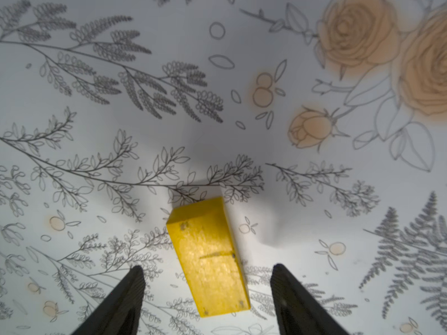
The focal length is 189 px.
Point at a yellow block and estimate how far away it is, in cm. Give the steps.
Position in the image: (204, 246)
Edge pixels: (192, 204), (223, 314)
Span in pixels = sqrt((223 - 192)^2 + (314 - 204)^2) = 114 px
Real span: about 6.0 cm
Distance = focal length * real span / span in pixels = 189 * 6.0 / 114 = 9.9 cm
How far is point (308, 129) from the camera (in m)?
0.087
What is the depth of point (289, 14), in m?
0.076
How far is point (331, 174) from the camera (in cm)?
9.3
